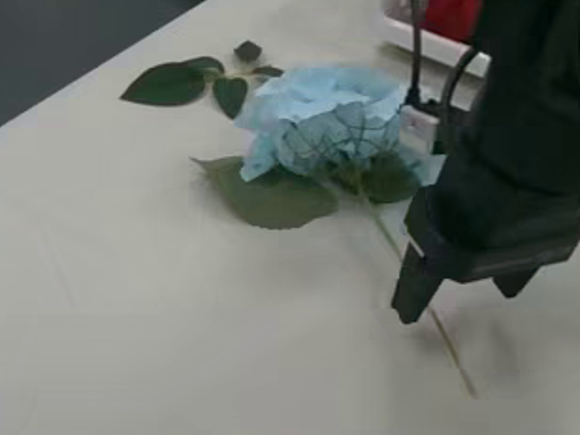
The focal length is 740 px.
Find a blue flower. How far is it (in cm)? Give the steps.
Location: (313, 117)
Edges: (242, 126), (398, 115)
Apparent size = √((398 - 242)² + (126 - 115)²) = 156 px
Real size ≈ 12.0 cm
Distance = focal length × real size / apparent size = 740 × 12.0 / 156 = 56.9 cm
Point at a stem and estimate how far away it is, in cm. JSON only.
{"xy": [449, 343], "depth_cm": 52.8}
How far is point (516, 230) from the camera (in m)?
0.419
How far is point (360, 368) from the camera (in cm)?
49.8
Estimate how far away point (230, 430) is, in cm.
44.7
